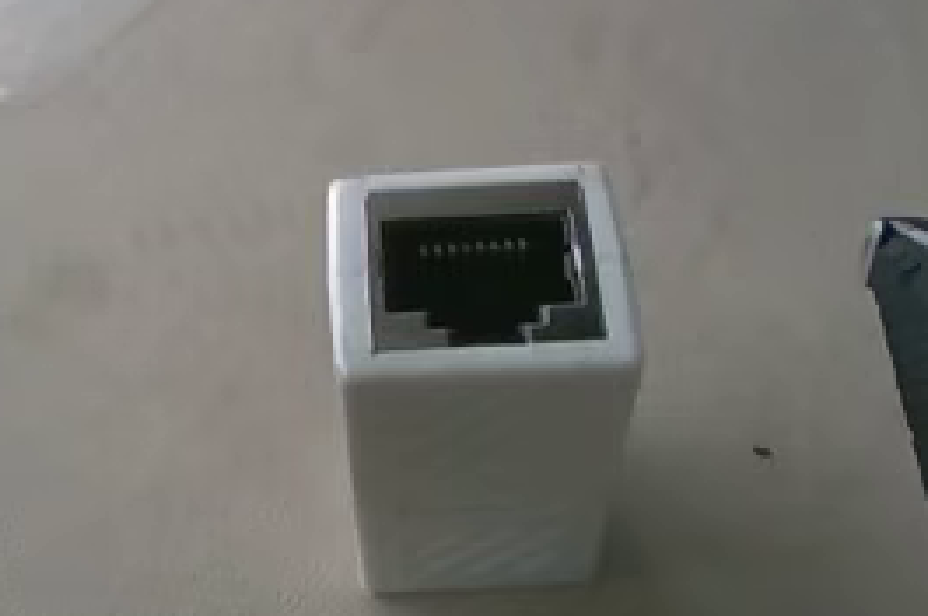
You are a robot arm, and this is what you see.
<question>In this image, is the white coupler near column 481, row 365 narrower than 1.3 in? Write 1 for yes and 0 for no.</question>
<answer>1</answer>
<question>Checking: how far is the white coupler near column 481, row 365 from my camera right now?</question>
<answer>0.097 m or so.</answer>
